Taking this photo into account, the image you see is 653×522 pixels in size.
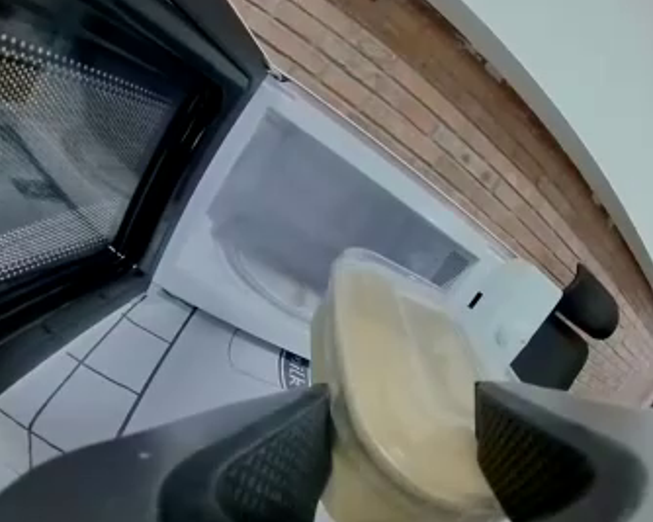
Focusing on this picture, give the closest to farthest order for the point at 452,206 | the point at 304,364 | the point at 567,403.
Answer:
the point at 567,403 → the point at 452,206 → the point at 304,364

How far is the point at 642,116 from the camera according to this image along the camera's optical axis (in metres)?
0.53

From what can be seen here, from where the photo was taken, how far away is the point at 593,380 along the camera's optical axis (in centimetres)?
109.4

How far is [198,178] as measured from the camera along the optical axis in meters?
0.25

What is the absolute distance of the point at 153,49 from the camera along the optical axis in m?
0.12

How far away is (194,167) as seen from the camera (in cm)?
22.7

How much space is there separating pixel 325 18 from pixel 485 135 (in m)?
0.52

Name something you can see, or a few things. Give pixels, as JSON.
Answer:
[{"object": "container", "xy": [397, 407]}]

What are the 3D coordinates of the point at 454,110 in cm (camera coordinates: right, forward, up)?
(32.1, 65.9, 39.6)

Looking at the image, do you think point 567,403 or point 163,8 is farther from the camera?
point 163,8

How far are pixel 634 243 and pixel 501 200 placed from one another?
65.7 centimetres

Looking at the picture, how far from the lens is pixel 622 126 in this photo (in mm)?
541

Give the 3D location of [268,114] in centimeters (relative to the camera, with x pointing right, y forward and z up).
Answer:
(-5.6, 25.4, 13.2)

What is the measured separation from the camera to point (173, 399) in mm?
224

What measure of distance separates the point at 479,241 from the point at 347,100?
0.52 meters

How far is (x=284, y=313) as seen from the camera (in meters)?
0.33

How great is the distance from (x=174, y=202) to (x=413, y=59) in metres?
0.68

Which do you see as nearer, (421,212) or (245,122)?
(245,122)
